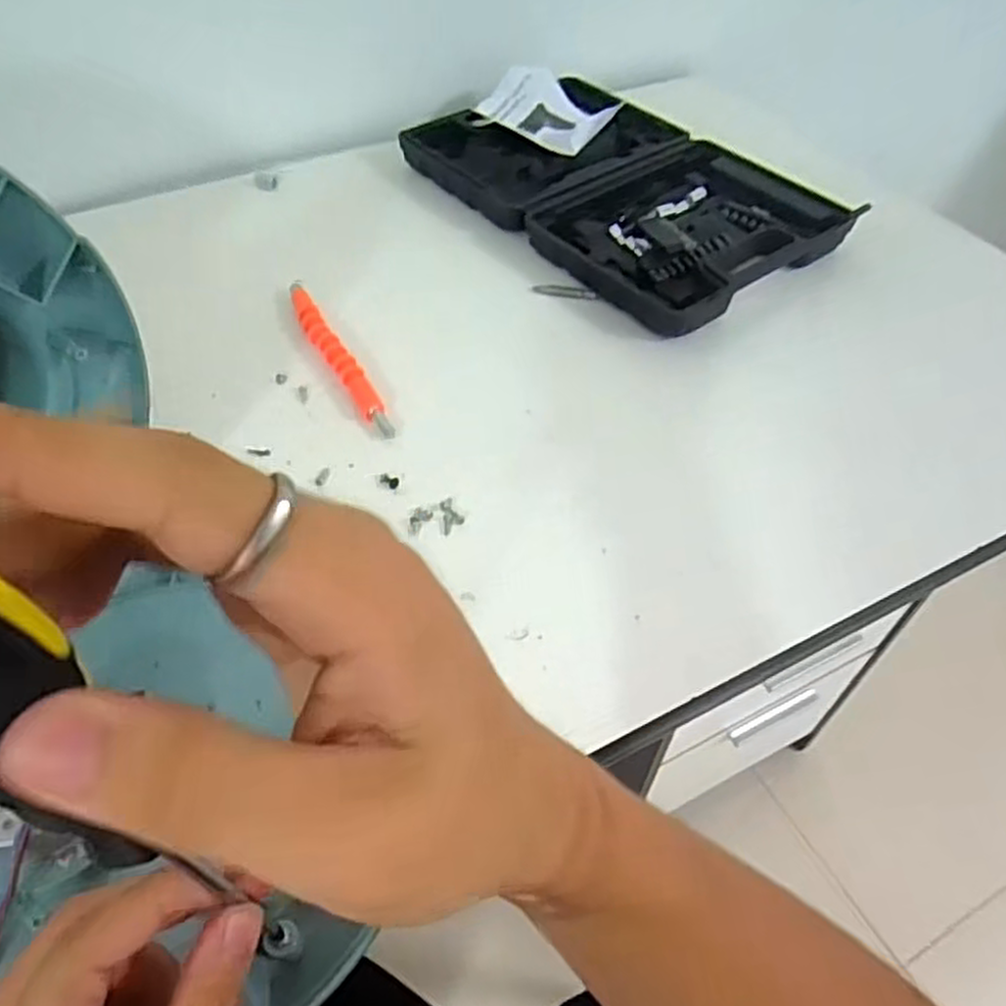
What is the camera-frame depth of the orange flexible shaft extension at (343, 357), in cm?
51.5
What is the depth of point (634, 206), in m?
0.610
